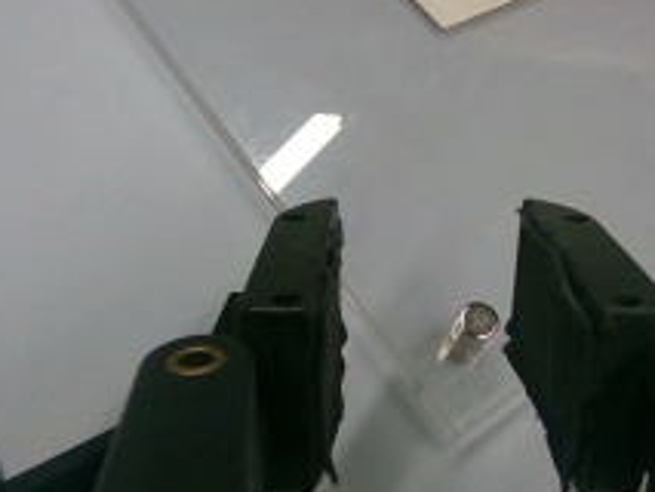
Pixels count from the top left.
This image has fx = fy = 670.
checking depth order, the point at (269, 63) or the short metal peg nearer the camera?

Going with the short metal peg.

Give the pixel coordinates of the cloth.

The camera can't see the cloth from here.

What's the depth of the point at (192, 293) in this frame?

It's roughly 139 mm from the lens.

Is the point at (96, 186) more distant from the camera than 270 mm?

no

